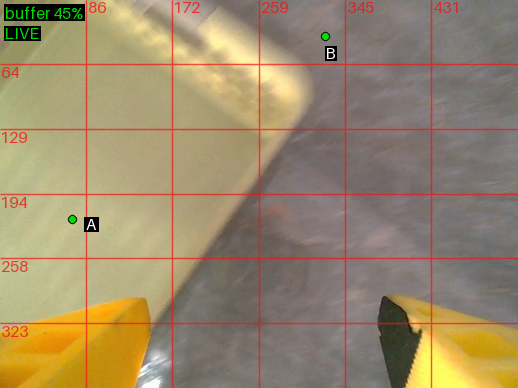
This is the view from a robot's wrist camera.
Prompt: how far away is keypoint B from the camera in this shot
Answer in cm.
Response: About 23.9 centimeters from the camera.

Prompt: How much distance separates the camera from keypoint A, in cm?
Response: Its depth is about 22.8 centimeters.

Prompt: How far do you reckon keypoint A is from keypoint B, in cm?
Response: About 23.0 centimeters.

